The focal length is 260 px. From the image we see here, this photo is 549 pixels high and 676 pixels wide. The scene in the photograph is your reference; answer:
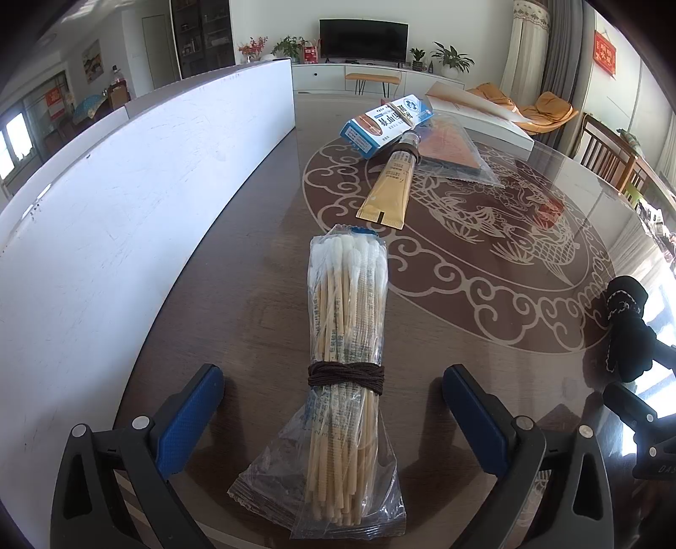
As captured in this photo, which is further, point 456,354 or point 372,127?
point 372,127

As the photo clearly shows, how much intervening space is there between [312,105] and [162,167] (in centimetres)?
37.4

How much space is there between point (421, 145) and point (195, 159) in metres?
0.22

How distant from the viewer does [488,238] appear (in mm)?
170

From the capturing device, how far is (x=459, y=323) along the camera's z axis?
0.13 metres

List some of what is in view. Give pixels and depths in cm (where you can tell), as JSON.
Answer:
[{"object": "brown cord", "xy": [347, 376]}, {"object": "clear packet", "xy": [448, 148]}, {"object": "table", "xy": [237, 270], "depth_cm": 15.5}, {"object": "blue-and-white box", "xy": [387, 123], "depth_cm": 22.6}]

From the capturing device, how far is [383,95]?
2.01 meters

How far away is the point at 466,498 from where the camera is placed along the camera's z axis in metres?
0.08

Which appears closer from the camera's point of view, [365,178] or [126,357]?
[126,357]

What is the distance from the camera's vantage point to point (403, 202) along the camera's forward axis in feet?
0.59

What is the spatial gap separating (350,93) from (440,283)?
2811 mm

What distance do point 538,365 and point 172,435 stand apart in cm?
17.8

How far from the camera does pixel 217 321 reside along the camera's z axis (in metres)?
0.14

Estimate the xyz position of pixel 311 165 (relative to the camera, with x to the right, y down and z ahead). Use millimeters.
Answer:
(-20, -123, 228)

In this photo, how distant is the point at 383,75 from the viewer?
182.2 cm

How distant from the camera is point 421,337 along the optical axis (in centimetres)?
12.8

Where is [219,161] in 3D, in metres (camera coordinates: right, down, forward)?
(-0.086, -0.102, 0.169)

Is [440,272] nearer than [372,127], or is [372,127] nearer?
[440,272]
